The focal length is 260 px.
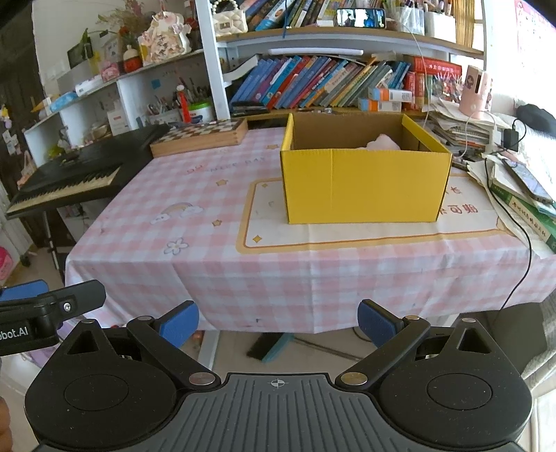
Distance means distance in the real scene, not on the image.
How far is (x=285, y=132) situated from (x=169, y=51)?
0.605 metres

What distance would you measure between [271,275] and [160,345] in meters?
0.277

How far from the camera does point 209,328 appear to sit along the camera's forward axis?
1.508 ft

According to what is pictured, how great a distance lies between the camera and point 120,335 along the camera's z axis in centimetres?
7.7

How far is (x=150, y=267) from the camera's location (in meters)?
0.364

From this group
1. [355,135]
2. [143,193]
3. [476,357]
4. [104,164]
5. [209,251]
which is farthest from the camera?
[104,164]

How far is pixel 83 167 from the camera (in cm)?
72.7

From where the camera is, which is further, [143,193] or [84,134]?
[84,134]

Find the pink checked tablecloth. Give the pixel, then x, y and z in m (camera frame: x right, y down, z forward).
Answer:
[195, 250], at (-0.123, 0.015, 0.366)

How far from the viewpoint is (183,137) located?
68.0 centimetres

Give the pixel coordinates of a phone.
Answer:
(528,181)

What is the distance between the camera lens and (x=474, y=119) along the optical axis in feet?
1.753

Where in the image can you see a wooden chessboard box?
(200, 136)

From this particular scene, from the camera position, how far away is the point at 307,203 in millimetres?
358

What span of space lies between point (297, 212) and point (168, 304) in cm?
27.4

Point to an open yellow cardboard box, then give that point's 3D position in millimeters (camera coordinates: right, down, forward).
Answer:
(365, 184), at (114, -74, 328)

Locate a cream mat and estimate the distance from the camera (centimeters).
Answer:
(348,236), 35.4 centimeters

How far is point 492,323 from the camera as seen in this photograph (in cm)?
83.2

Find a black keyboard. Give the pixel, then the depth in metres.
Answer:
(70, 177), 0.701 metres

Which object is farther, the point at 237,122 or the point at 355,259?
the point at 237,122

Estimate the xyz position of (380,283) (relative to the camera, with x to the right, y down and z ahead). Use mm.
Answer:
(142, 61, 344)

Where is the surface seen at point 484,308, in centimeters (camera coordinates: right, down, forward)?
(40.0, 13.2, 37.7)

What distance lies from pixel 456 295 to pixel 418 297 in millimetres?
80
